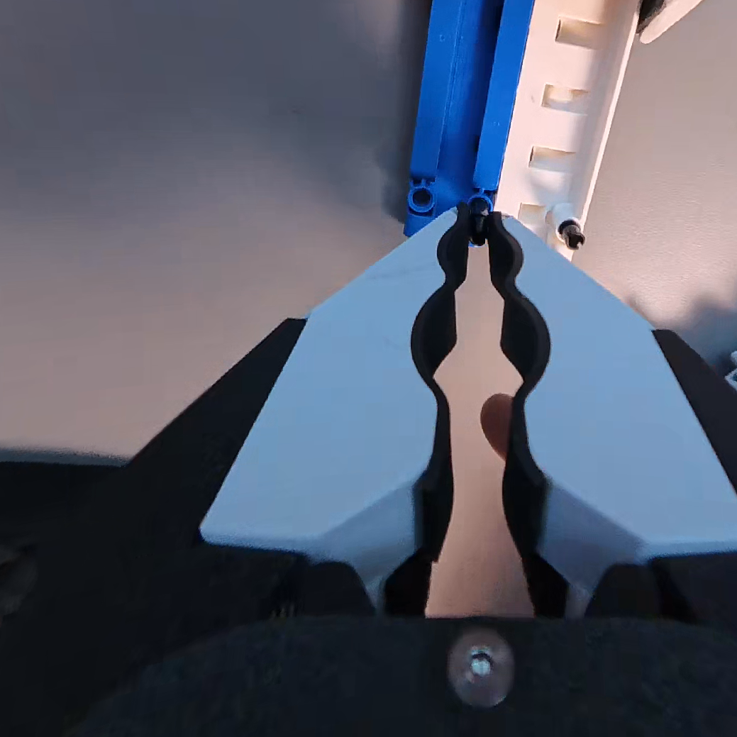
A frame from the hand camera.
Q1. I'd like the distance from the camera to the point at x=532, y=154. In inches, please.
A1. around 5.6 in

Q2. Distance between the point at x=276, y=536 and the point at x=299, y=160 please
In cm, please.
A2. around 11.4 cm

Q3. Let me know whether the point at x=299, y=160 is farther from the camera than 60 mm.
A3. yes

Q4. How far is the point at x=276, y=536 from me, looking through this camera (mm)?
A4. around 71 mm

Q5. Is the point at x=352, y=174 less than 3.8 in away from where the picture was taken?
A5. no

